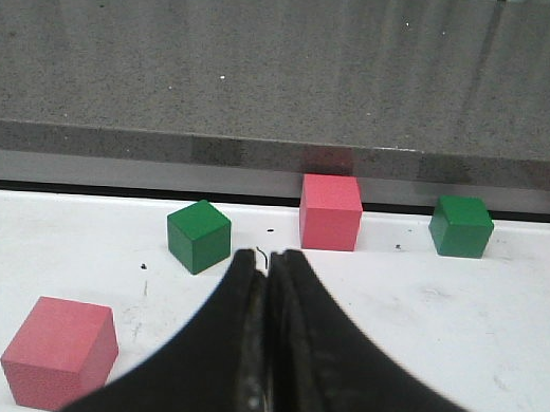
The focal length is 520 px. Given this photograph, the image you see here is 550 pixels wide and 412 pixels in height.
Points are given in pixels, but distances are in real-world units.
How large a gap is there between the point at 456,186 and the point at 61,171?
0.460 metres

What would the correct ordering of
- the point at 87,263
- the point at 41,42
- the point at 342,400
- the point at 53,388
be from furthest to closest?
1. the point at 41,42
2. the point at 87,263
3. the point at 53,388
4. the point at 342,400

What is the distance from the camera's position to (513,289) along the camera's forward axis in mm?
550

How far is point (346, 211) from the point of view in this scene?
538 millimetres

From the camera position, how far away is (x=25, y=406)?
415mm

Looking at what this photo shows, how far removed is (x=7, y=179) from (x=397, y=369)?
2.097 ft

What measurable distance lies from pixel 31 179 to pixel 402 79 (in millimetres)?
500

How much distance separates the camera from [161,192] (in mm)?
626

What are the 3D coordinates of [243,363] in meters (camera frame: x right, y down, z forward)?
(-0.004, 0.022, 0.074)

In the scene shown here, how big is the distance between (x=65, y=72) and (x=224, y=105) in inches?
8.52

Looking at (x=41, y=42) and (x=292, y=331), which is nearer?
(x=292, y=331)

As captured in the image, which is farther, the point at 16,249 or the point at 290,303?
the point at 16,249

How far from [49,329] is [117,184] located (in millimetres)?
247

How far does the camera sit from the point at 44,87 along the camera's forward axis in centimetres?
62.5

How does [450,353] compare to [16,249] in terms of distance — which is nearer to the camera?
[450,353]

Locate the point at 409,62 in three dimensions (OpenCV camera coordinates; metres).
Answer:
(0.203, -0.216, 0.771)

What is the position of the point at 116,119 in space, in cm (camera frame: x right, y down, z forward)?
(-17.7, -9.7, 57.8)

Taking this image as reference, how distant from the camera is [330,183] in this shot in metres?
0.570

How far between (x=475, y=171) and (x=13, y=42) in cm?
63.8

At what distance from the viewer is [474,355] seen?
484mm

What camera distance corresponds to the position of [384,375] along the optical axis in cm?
7.2

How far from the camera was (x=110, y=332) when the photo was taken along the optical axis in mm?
428

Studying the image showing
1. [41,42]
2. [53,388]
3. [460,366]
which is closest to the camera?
[53,388]
